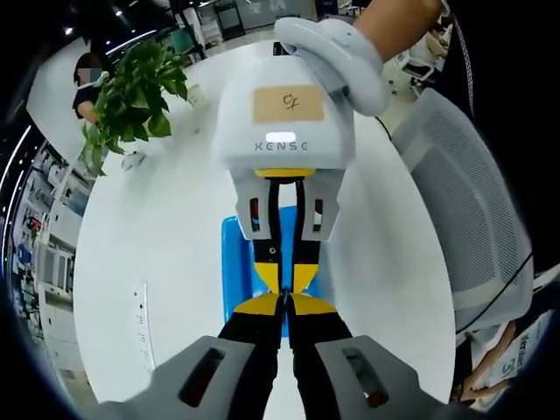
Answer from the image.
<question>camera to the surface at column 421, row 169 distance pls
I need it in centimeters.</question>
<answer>35.0 cm</answer>
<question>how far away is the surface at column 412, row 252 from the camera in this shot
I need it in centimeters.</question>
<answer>24.2 cm</answer>
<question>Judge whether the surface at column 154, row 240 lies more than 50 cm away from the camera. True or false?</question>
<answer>False</answer>
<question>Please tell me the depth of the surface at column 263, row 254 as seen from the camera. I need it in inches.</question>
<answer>6.0 in</answer>
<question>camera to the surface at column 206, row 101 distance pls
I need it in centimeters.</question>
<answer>55.8 cm</answer>
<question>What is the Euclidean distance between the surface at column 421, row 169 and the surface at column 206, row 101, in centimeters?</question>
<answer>71.9 cm</answer>
